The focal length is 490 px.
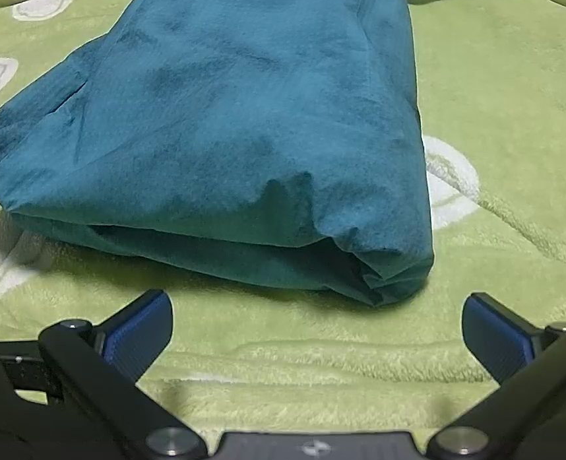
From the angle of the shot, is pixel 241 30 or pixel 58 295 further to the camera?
pixel 241 30

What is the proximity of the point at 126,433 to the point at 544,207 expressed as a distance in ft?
1.158

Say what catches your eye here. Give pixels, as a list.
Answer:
- teal garment (238, 109)

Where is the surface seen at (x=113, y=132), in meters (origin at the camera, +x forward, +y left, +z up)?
(0.317, 0.117, 0.065)

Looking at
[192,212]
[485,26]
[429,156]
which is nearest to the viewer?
[192,212]

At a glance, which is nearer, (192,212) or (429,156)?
(192,212)

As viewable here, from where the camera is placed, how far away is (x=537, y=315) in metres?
0.267

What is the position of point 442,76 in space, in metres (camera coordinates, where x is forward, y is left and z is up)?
(0.454, -0.160, 0.152)

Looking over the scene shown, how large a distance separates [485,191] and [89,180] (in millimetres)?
278

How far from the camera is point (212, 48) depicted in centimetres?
37.1

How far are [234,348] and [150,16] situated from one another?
32.1 cm

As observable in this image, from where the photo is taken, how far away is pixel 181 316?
0.287 metres

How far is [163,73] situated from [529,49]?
15.65 inches

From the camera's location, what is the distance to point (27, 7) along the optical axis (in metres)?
0.698

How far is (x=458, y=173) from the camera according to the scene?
0.357 meters

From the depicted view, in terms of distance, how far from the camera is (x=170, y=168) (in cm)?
27.1

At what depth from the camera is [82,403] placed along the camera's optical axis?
0.233ft

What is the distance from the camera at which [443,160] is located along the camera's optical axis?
367 millimetres
